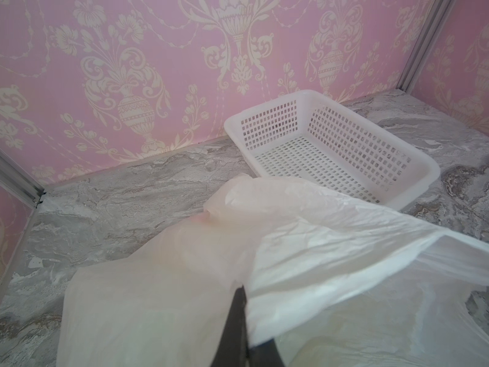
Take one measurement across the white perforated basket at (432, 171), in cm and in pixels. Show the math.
True span: about 40.4 cm
Edges: (228, 119), (439, 171)
Apparent span = sqrt((439 - 228)^2 + (171 - 119)^2) = 217 px
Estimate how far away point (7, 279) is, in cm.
39.3
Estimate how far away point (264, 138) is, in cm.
54.4
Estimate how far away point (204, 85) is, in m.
0.530
